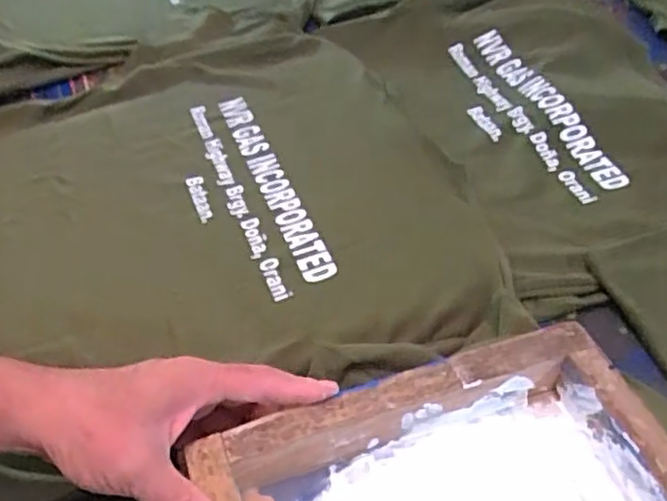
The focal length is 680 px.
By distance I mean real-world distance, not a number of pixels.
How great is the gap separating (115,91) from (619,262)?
54.9 cm

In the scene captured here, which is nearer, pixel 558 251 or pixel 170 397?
pixel 170 397

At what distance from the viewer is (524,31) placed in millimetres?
764

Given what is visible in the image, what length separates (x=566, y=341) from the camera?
18.11 inches

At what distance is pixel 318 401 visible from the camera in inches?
16.95

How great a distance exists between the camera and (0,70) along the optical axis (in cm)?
81.5

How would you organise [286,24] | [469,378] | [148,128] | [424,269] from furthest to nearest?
[286,24]
[148,128]
[424,269]
[469,378]

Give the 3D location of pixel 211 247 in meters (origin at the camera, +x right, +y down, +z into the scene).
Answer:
(-0.106, -0.002, 0.588)

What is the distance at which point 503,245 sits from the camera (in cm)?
57.7

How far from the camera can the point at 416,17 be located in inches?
32.44

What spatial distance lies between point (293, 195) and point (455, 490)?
29.7 cm

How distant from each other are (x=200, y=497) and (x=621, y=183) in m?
0.48

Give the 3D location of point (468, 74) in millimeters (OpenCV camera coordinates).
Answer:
(154, -200, 772)

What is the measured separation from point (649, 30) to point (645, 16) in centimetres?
2.9

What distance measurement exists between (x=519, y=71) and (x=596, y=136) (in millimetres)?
120

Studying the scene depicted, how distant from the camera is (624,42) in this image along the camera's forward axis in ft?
2.45

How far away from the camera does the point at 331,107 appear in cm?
70.8

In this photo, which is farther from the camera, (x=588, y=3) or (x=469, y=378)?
(x=588, y=3)

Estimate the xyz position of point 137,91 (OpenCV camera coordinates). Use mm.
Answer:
(-218, -177, 745)

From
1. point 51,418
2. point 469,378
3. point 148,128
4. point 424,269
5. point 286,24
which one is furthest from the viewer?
point 286,24

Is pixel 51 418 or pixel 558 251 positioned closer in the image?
pixel 51 418

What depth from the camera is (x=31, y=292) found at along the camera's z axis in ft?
1.80

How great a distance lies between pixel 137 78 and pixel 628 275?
544 millimetres
